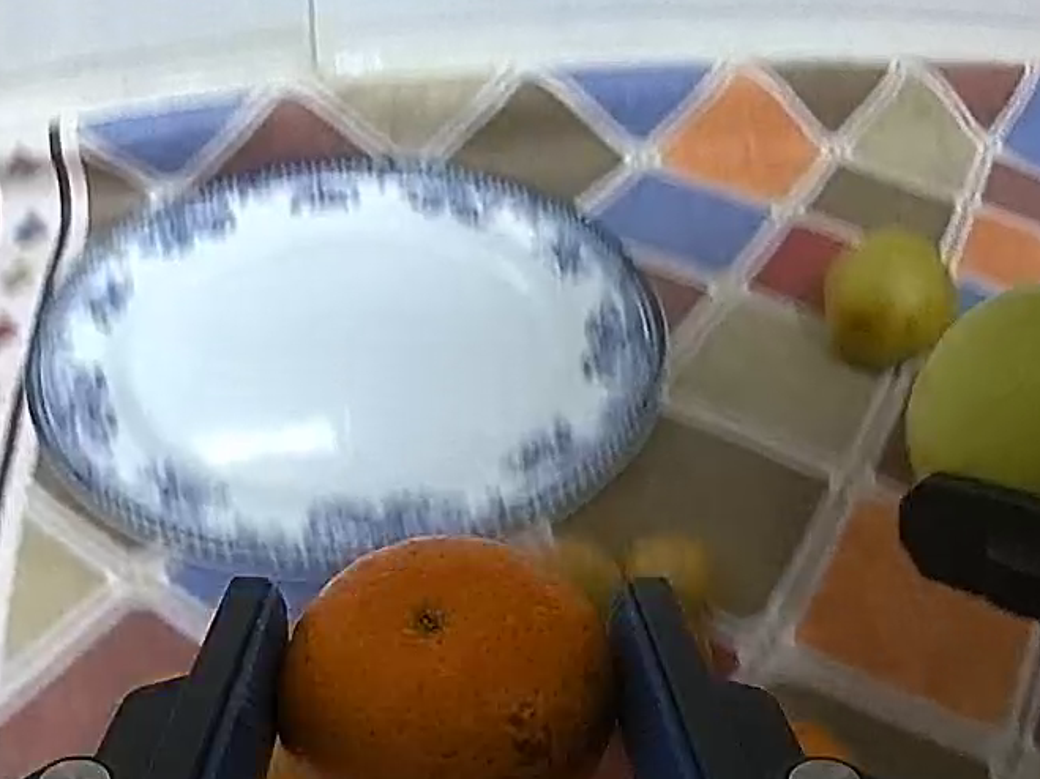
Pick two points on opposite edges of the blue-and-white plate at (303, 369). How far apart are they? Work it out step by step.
Real span ≈ 21.5 cm
Opposite edges: (40, 433), (648, 289)
Span in pixels = √((648 − 40)² + (433 − 289)²) = 625 px
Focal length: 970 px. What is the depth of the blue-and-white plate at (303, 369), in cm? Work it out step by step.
Depth = focal length × real span / span in pixels = 970 × 21.5 / 625 = 33.4 cm
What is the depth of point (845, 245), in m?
0.40
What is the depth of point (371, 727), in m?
0.10
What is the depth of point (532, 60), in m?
0.44
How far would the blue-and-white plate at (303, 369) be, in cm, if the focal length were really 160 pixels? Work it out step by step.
Depth = focal length × real span / span in pixels = 160 × 21.5 / 625 = 5.5 cm
